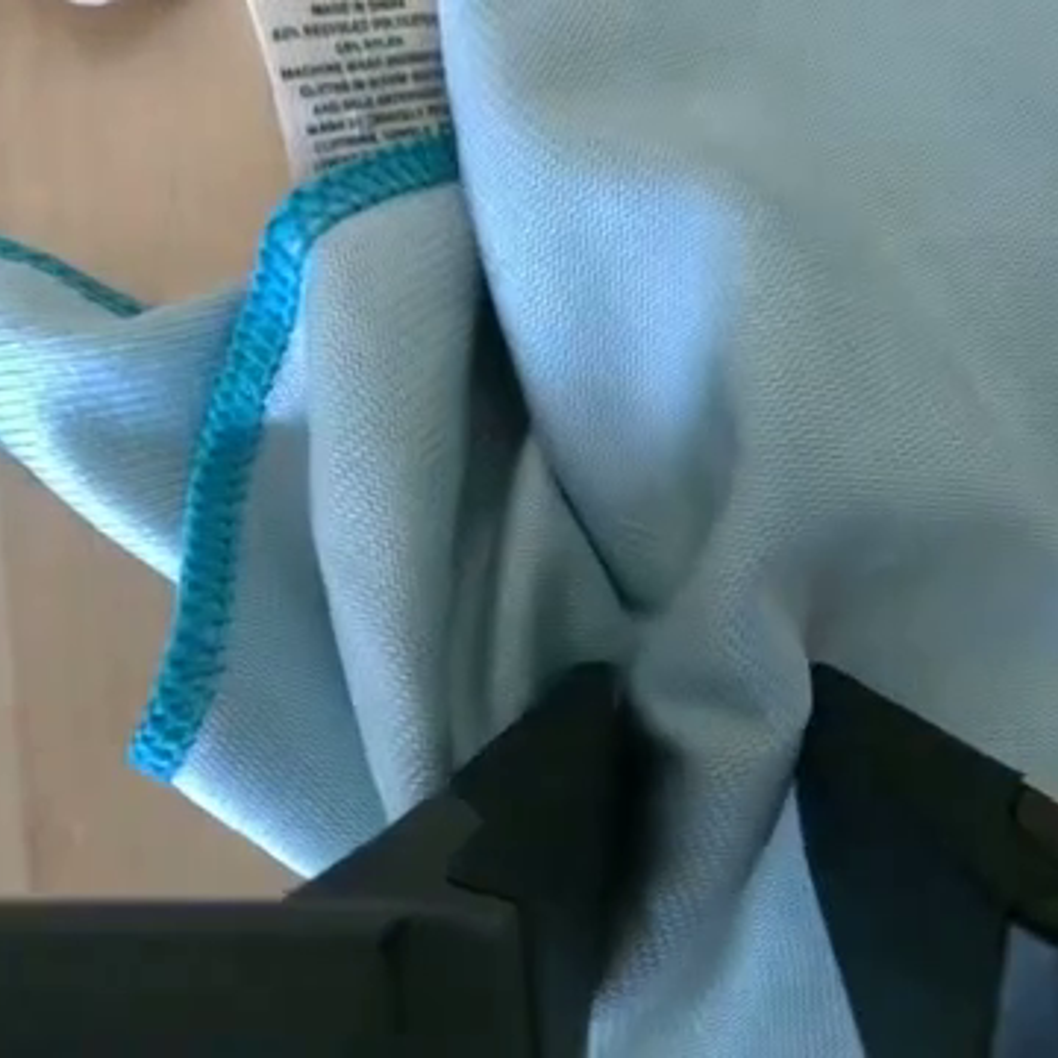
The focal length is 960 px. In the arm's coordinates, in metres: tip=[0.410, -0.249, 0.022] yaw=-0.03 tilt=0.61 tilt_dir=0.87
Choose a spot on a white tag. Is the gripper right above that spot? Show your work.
White tag: pixel (362, 60)
Going straight down, the gripper lands at: (707, 704)
Error right in the image ≈ -0.040 m
Error up in the image ≈ 0.073 m
Image right, in the arm's axes = (cos(yaw), sin(yaw)) = (cos(-0.03), sin(-0.03)) = (1.000, -0.030)
Image up, in the arm's axes = (-sin(yaw), cos(yaw)) = (0.030, 1.000)
Move = error right × image right + error up × image up = -0.040 × (1.000, -0.030) + 0.073 × (0.030, 1.000) = (-0.038, 0.074) m
New position = tip + move = (0.410, -0.249) + (-0.038, 0.074) = (0.372, -0.175) m
Length of the move = √((-0.038)² + 0.074²) = 0.083 m
Lined up (within 0.02 m)? 0.083 ≥ 0.02, so no
